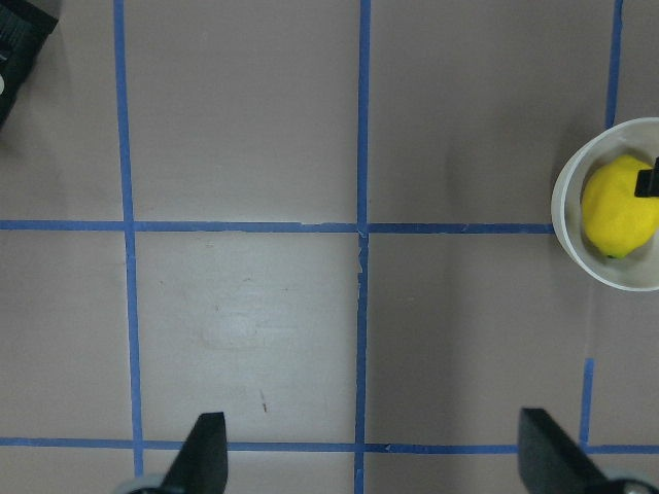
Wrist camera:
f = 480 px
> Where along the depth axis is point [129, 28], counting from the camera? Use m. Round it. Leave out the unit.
0.45
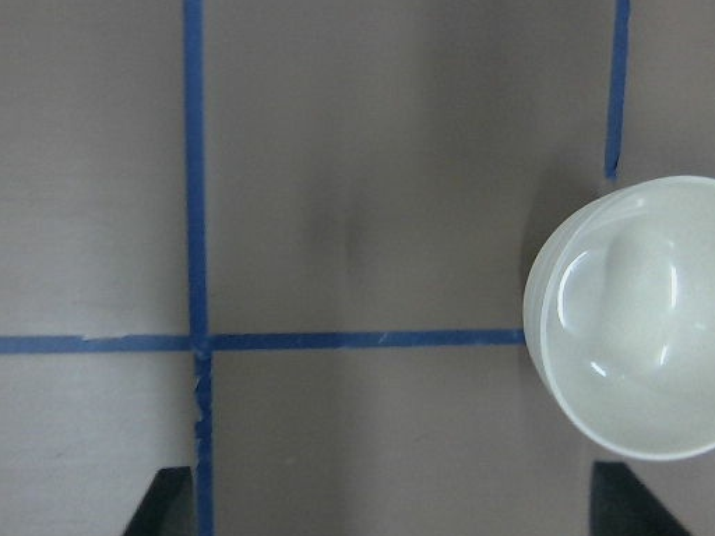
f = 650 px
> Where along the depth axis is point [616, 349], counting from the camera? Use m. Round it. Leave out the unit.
0.42
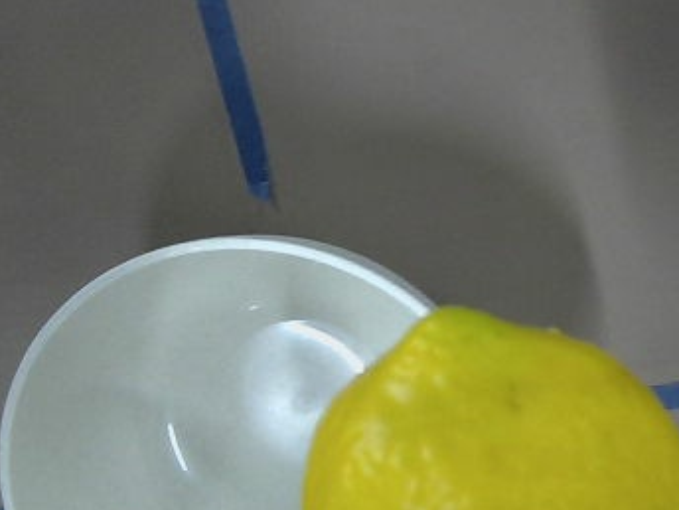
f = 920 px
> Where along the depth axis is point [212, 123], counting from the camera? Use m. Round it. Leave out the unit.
0.31
